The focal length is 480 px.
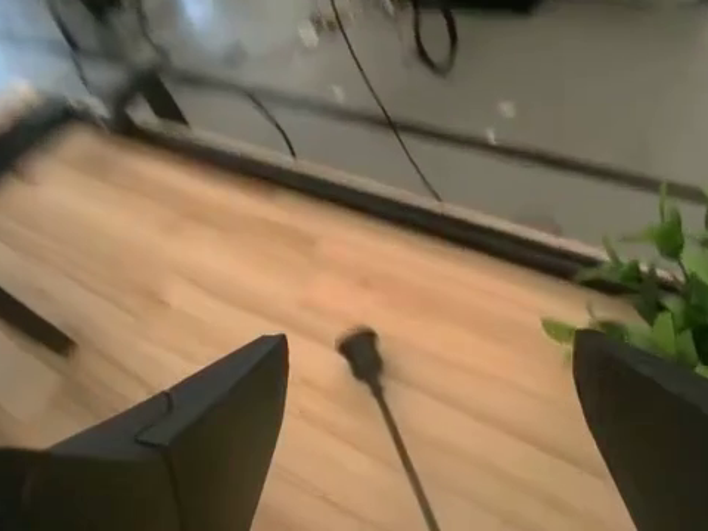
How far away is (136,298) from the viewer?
0.447 meters

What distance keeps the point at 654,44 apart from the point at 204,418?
2.336 meters

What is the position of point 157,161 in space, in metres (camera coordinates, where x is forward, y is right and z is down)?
(0.565, -0.225, -0.120)

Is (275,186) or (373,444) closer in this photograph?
(373,444)

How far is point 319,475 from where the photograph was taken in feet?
1.053

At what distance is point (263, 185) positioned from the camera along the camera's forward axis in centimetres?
50.4

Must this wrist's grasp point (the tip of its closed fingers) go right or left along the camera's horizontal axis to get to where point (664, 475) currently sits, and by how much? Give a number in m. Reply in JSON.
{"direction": "right", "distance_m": 0.031}

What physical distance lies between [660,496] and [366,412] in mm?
279

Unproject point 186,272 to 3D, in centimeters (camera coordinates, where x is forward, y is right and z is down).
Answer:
(45.3, -15.4, 0.6)

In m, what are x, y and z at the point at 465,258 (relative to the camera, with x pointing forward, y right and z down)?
(0.401, 0.095, -0.006)

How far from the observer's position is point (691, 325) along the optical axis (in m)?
0.219

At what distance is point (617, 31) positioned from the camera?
6.290 feet

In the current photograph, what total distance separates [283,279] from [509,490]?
0.801 ft

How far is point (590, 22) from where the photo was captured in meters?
1.987

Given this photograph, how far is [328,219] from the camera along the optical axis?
0.457m

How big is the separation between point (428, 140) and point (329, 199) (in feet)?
4.444

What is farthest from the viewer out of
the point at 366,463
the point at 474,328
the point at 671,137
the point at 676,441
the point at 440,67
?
the point at 440,67

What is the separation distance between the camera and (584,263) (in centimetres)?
37.0

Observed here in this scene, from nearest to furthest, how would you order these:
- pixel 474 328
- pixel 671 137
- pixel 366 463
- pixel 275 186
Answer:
pixel 366 463 → pixel 474 328 → pixel 275 186 → pixel 671 137

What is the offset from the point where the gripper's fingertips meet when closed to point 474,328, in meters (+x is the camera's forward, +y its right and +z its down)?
(0.254, 0.074, 0.029)

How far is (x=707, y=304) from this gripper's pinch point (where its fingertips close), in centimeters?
18.5

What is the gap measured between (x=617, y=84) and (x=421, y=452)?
1881 millimetres

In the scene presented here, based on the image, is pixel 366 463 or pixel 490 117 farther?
pixel 490 117

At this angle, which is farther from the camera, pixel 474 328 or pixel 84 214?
pixel 84 214

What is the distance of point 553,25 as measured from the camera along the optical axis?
2.022 meters

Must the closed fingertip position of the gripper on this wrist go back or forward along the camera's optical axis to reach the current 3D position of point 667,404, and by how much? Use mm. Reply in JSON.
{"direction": "back", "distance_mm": 37}

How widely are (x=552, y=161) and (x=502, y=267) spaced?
1.333 m
